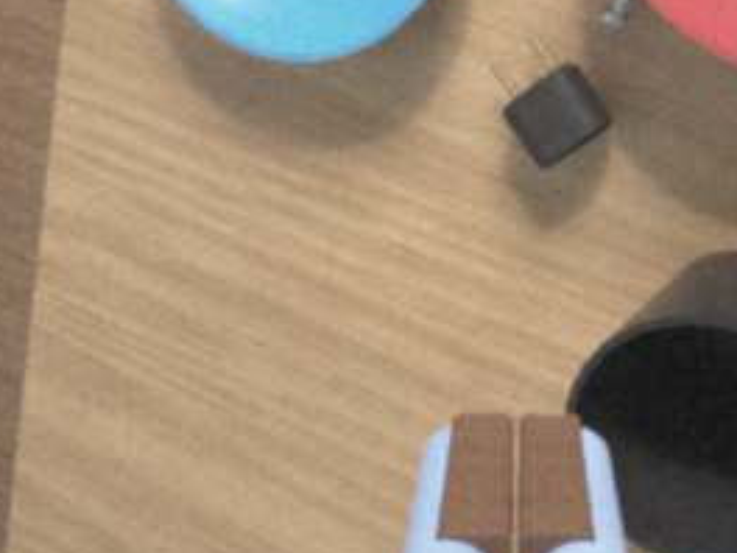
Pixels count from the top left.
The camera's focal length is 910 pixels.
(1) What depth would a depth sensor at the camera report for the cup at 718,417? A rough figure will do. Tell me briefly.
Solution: 339 mm.
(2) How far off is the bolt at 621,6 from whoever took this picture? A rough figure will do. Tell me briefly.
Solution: Estimated at 325 mm.
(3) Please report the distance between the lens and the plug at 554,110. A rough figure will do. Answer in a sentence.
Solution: I'd say 333 mm.
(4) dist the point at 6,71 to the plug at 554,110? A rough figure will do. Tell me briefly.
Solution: Just about 1263 mm.
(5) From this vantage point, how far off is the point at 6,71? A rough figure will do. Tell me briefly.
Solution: Estimated at 1427 mm.
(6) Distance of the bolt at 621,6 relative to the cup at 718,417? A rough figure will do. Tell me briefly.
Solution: About 161 mm, straight-line.
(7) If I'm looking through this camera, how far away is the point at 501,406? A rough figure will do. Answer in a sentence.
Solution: It's 415 mm away.
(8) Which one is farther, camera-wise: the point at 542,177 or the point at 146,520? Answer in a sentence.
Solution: The point at 146,520 is farther.
